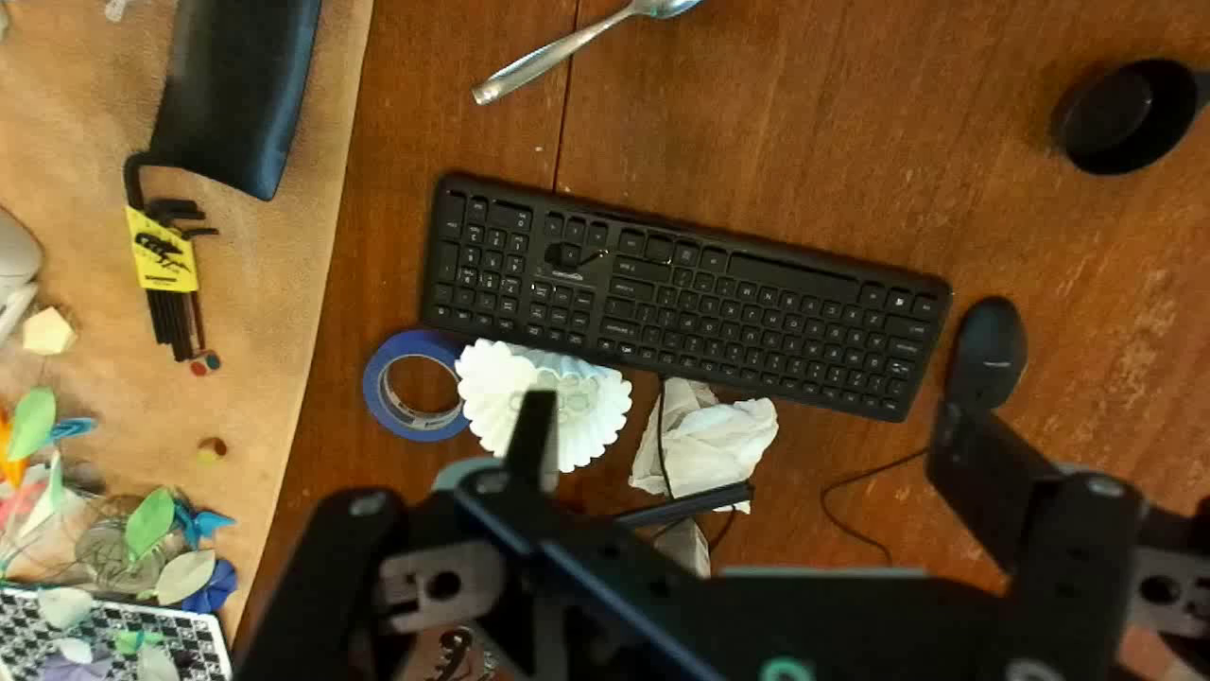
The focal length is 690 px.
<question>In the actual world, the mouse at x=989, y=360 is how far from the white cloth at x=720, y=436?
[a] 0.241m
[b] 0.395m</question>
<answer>[a]</answer>
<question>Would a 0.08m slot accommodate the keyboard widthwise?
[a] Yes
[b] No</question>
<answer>[b]</answer>
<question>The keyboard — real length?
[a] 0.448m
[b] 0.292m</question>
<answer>[a]</answer>
